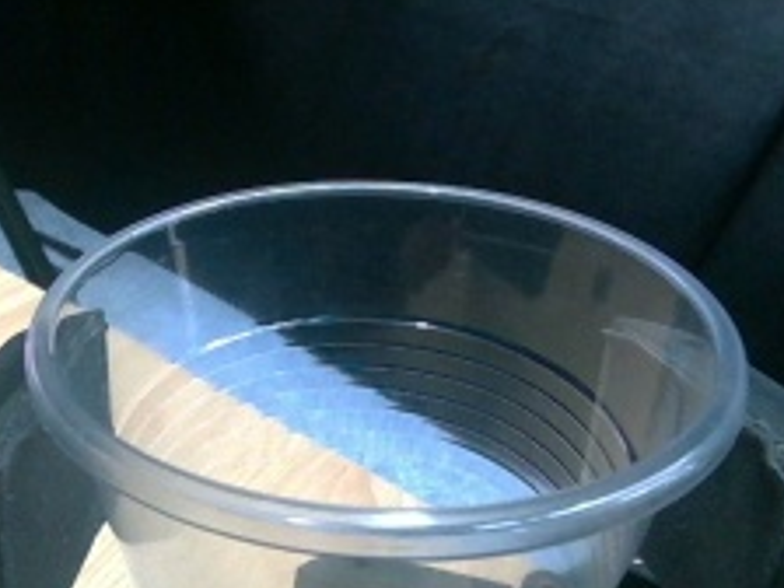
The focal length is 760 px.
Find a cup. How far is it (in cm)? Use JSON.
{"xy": [390, 386], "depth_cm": 13.5}
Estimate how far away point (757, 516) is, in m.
0.07
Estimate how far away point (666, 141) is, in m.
0.93
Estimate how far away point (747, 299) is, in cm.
92.5
